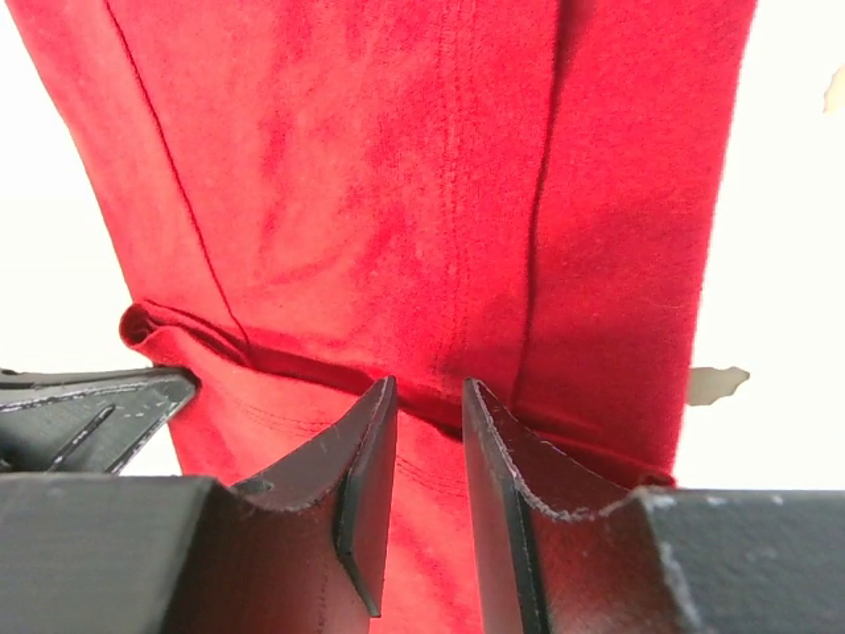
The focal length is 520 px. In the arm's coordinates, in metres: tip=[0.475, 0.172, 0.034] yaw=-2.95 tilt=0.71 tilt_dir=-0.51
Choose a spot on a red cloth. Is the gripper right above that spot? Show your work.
Red cloth: at (318, 172)
Where the gripper would land: (442, 376)
Offset right in the image ≈ -0.043 m
Offset up in the image ≈ 0.055 m
Image right, in the arm's axes = (cos(yaw), sin(yaw)) = (cos(-2.95), sin(-2.95)) = (-0.982, -0.190)
Image up, in the arm's axes = (-sin(yaw), cos(yaw)) = (0.190, -0.982)
Move = offset right × image right + offset up × image up = -0.043 × (-0.982, -0.190) + 0.055 × (0.190, -0.982) = (0.053, -0.046) m
New position = tip + move = (0.475, 0.172) + (0.053, -0.046) = (0.528, 0.126) m
Length of the move = √(0.053² + (-0.046)²) = 0.070 m
Lined up (within 0.02 m)? 0.070 ≥ 0.02, so no
